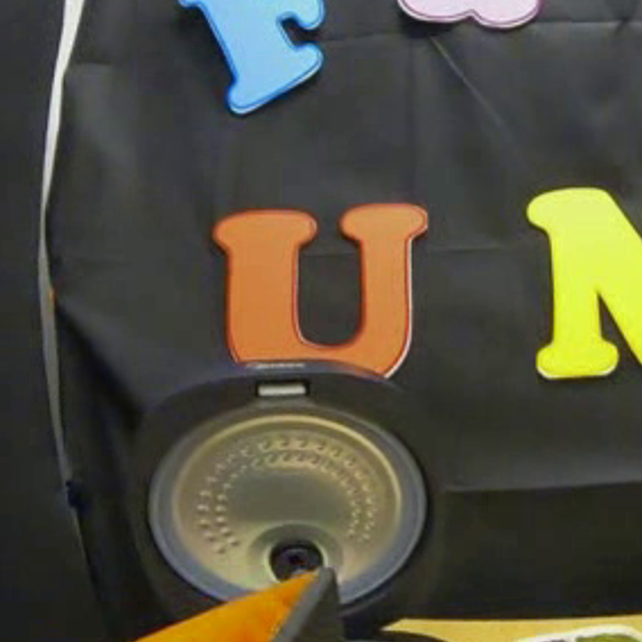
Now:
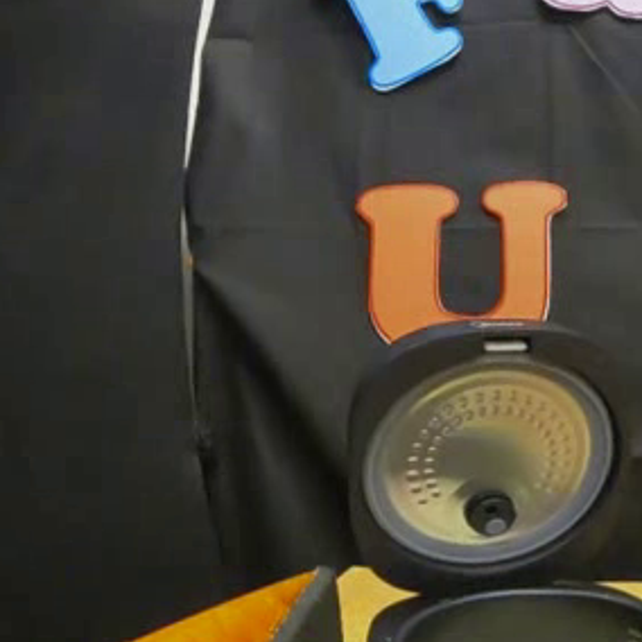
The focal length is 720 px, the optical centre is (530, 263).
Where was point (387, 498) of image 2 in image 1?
[182, 546]
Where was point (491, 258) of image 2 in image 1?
[351, 286]
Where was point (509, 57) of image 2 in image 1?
[371, 73]
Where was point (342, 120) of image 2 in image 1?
[200, 145]
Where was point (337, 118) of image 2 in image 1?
[196, 143]
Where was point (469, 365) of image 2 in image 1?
[247, 409]
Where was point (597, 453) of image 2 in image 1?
[408, 497]
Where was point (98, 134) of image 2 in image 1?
out of view
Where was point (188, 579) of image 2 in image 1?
[72, 619]
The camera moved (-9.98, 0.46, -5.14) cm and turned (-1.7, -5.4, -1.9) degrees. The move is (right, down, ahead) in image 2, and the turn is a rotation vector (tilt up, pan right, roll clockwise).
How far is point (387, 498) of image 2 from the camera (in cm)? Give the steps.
Same point in image 1: (182, 546)
Lens distortion: too large to triangulate
Depth by eye ≈ 49.7 cm
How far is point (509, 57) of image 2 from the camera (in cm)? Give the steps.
Same point in image 1: (371, 73)
Lens distortion: too large to triangulate
Depth by eye ≈ 105.4 cm
